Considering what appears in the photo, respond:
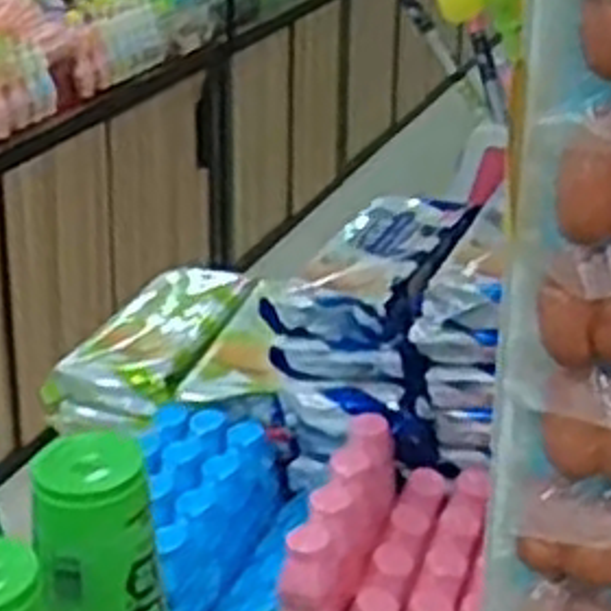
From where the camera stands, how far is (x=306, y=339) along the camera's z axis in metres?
1.05

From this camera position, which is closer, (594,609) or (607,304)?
(607,304)

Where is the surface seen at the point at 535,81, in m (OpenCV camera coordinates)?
(0.109, -0.106, 0.595)

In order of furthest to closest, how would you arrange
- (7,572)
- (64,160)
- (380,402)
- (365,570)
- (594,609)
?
(64,160), (380,402), (365,570), (594,609), (7,572)

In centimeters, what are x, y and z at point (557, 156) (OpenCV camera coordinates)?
(11.3, -6.7, 56.5)

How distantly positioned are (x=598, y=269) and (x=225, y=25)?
243.7cm

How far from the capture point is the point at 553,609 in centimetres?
73.3

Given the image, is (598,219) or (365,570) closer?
(598,219)

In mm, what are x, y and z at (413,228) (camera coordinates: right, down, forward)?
(97, -69, 1139)

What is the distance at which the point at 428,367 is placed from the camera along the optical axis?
101.6 centimetres

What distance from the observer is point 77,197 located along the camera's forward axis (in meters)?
2.63

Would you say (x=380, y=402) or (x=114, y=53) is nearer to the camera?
(x=380, y=402)

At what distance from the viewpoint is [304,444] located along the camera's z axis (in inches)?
42.42

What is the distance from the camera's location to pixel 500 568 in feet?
2.40

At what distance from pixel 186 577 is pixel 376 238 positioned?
0.34 meters

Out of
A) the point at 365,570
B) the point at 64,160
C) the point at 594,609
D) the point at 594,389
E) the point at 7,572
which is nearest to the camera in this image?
the point at 7,572

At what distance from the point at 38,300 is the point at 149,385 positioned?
1490 millimetres

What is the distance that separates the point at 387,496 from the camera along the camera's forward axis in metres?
0.99

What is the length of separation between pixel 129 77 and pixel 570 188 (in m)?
2.19

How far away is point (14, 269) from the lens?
2503 mm

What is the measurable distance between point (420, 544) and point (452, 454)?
4.16 inches

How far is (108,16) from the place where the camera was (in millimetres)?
2531

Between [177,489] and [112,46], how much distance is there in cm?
171.5
